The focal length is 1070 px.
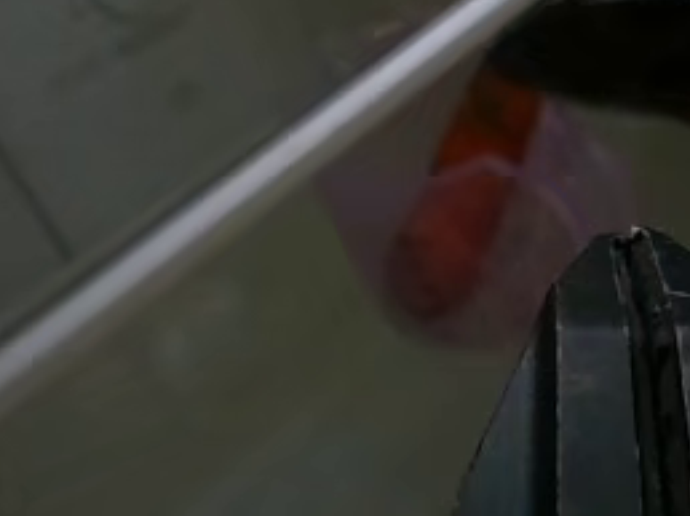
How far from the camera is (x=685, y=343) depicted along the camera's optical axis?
80 millimetres

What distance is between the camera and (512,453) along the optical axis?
0.08 meters

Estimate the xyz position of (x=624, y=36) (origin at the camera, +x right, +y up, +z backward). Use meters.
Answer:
(0.039, 0.031, -0.144)

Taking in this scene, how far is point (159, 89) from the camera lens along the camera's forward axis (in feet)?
1.82

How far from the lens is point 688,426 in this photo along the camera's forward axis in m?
0.07

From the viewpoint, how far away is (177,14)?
1.780ft

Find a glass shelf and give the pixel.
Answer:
[225,199]

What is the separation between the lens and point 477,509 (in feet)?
0.26

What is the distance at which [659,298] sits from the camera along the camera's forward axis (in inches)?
3.40

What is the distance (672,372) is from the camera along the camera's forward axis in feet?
0.26
